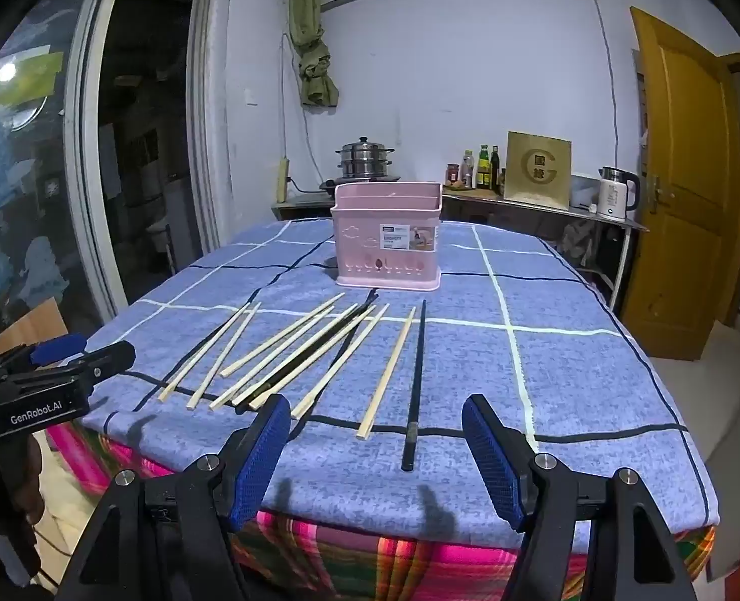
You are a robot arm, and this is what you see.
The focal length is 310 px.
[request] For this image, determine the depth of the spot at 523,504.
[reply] 5.7 cm
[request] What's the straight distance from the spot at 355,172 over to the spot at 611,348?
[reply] 146.1 cm
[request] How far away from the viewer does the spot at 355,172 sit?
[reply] 149.4 cm
